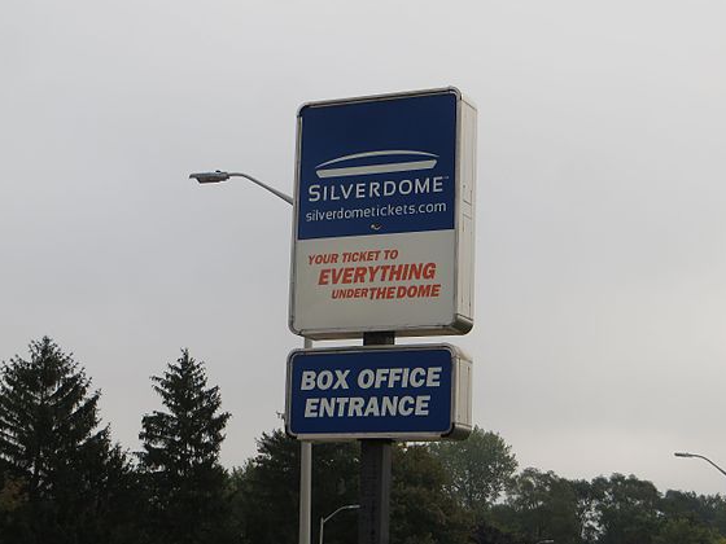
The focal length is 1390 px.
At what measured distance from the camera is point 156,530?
71.7 metres

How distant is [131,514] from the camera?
67310mm

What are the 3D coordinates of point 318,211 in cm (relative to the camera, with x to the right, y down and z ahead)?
(-38, -51, 1176)

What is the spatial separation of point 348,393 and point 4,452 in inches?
2204

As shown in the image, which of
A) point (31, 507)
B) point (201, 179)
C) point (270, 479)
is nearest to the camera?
point (201, 179)

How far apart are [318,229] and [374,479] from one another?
7.13ft

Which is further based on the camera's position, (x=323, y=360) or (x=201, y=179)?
(x=201, y=179)

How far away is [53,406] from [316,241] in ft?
183

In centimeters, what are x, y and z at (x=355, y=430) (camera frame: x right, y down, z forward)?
(-6, 128, 1117)

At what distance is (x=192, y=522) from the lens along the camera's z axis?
72.1m

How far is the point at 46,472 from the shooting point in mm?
64528

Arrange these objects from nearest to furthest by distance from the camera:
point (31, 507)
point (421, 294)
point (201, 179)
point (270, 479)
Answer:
1. point (421, 294)
2. point (201, 179)
3. point (31, 507)
4. point (270, 479)

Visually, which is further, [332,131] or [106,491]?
[106,491]

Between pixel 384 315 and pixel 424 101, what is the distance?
1.83 meters

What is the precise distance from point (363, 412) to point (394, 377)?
38 centimetres

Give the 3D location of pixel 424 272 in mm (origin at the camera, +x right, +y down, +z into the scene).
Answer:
(500, 5, 11265)

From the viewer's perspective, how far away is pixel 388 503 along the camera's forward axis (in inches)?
434

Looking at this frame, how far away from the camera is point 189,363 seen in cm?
7368

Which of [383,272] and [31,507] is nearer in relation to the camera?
[383,272]

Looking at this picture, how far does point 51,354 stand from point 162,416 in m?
9.21

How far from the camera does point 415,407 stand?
36.1ft

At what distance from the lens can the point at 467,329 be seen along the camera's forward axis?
1131cm

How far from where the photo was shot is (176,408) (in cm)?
7359
